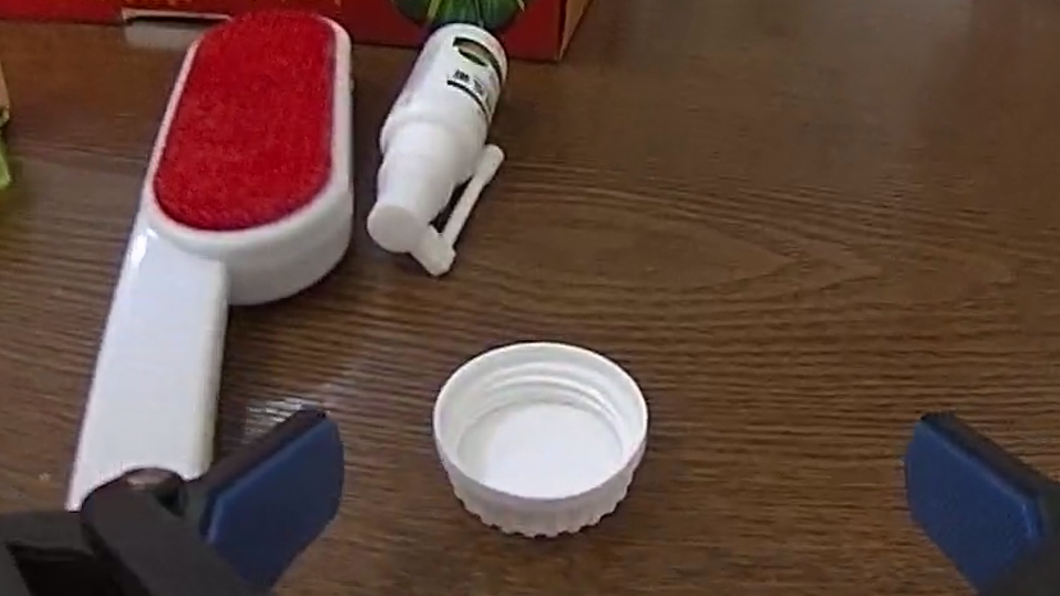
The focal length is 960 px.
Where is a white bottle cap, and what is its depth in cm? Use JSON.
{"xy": [541, 436], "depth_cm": 17.9}
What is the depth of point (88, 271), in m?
0.23
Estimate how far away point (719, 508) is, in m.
0.18
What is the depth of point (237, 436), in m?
0.19
